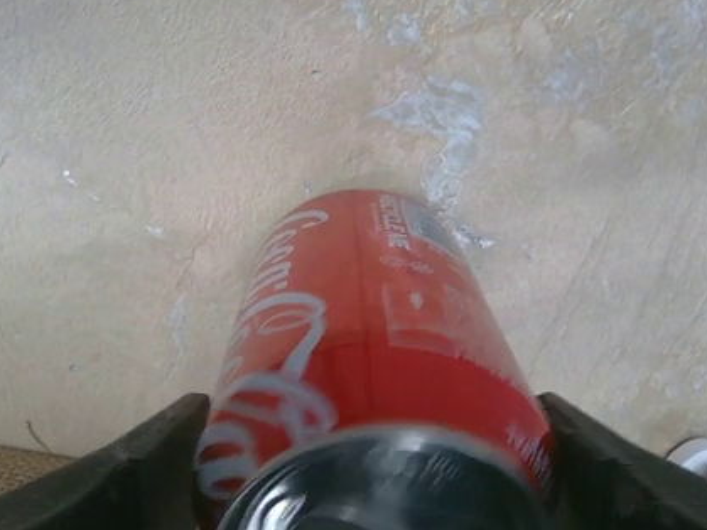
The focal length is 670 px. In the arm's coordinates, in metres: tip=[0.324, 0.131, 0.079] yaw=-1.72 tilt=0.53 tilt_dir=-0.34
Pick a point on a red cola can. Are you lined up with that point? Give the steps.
Red cola can: pixel (372, 468)
Going straight down, the gripper lands at: (372, 408)
Offset right in the image ≈ -0.005 m
Offset up in the image ≈ 0.014 m (measured parallel to the ground, though from here the point appears below the landing spot)
Image right, in the arm's axes = (cos(yaw), sin(yaw)) = (cos(-1.72), sin(-1.72)) = (-0.149, -0.989)
Image up, in the arm's axes = (-sin(yaw), cos(yaw)) = (0.989, -0.149)
Move = offset right × image right + offset up × image up = -0.005 × (-0.149, -0.989) + 0.014 × (0.989, -0.149) = (0.015, 0.003) m
Target = tip + move = (0.324, 0.131) + (0.015, 0.003) = (0.339, 0.134) m
Distance to move = √(0.015² + 0.003²) = 0.015 m
Lined up (within 0.02 m)? 0.015 < 0.02, so yes
